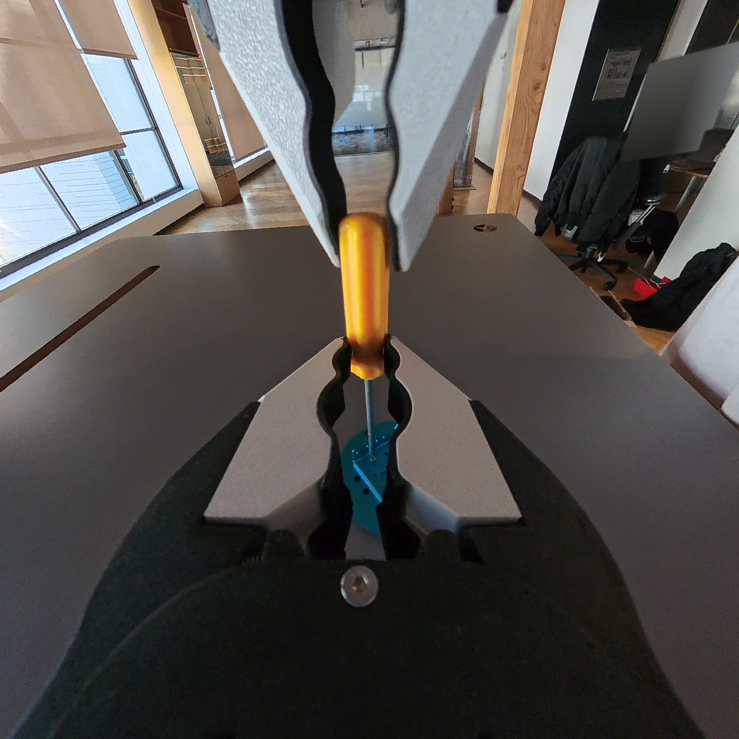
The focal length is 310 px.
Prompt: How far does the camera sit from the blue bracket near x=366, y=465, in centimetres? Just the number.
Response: 19.4

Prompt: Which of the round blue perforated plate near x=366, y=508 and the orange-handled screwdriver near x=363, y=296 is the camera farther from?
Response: round blue perforated plate

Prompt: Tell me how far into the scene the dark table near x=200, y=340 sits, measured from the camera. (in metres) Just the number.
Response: 0.327

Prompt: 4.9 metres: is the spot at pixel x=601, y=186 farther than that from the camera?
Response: No

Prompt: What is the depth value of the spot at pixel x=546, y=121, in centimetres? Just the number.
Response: 388.2

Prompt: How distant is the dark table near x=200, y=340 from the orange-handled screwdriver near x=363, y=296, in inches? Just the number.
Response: 10.9

